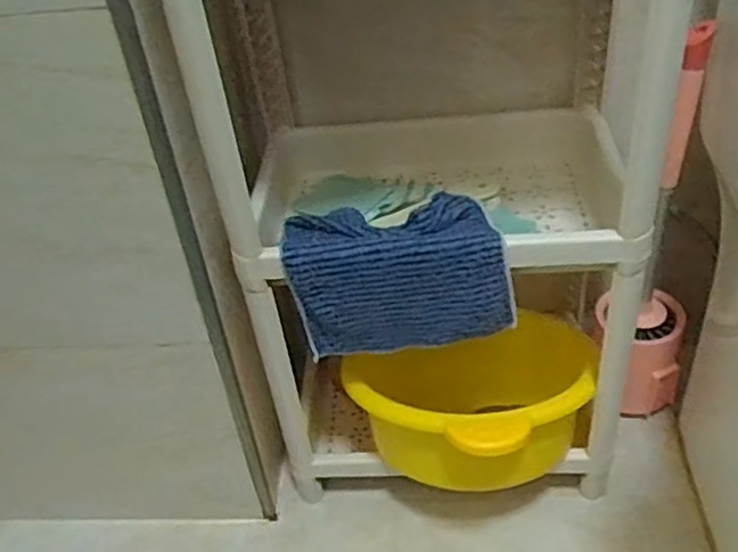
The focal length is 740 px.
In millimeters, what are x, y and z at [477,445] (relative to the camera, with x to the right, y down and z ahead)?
(96, 149, 650)

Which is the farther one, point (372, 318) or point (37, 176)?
point (372, 318)

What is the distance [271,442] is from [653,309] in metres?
0.460

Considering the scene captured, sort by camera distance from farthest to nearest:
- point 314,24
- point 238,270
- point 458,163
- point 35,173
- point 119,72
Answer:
point 458,163, point 314,24, point 238,270, point 35,173, point 119,72

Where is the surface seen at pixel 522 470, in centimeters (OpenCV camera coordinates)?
(16.1, 20.5, 77.5)

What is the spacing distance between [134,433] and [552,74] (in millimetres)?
592

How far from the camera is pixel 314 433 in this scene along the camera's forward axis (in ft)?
2.955

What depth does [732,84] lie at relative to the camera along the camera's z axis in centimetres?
65.8

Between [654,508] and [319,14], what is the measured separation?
62.6 centimetres

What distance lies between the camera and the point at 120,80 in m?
0.510

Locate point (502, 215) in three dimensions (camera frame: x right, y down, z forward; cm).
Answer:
(12.6, -5.7, 69.6)

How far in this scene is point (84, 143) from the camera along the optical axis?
1.829 ft

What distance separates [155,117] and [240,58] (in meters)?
0.216

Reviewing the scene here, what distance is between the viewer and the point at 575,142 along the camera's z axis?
77.7 centimetres

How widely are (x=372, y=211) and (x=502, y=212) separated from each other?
123 mm

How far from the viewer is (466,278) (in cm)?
62.4

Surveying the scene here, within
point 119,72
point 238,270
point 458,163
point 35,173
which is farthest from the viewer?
point 458,163

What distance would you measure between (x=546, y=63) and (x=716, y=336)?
13.57 inches

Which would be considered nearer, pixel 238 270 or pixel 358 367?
pixel 238 270

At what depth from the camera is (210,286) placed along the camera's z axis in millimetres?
639

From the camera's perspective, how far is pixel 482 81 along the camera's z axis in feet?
2.518

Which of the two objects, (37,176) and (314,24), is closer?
(37,176)

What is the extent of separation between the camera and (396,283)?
63.3 centimetres
